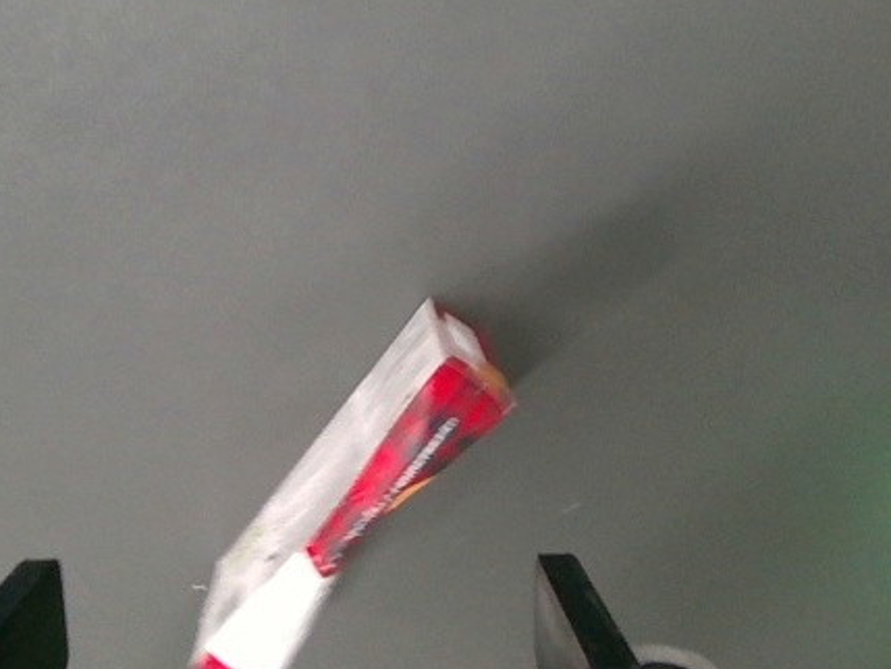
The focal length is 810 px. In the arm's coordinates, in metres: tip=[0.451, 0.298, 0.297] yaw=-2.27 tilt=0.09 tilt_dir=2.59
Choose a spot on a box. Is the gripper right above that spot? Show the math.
Box: pixel (358, 493)
Where the gripper would land: (320, 264)
Error right in the picture ≈ 0.018 m
Error up in the picture ≈ -0.087 m
Picture right, in the arm's axes = (cos(yaw), sin(yaw)) = (cos(-2.27), sin(-2.27)) = (-0.644, -0.765)
Picture up, in the arm's axes = (-sin(yaw), cos(yaw)) = (0.765, -0.644)
Move = error right × picture right + error up × picture up = 0.018 × (-0.644, -0.765) + (-0.087) × (0.765, -0.644) = (-0.078, 0.042) m
Goal = tip + move = (0.451, 0.298) + (-0.078, 0.042) = (0.373, 0.340) m
Distance to move = √((-0.078)² + 0.042²) = 0.089 m
Lined up (within 0.02 m)? 0.089 ≥ 0.02, so no
